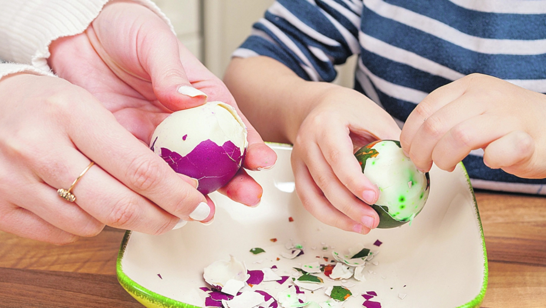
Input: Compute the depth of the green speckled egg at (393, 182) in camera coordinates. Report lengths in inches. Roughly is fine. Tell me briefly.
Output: The green speckled egg at (393, 182) is at a depth of 13 inches.
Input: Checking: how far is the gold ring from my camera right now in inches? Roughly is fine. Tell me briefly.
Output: Measured from the camera, the gold ring is 11 inches away.
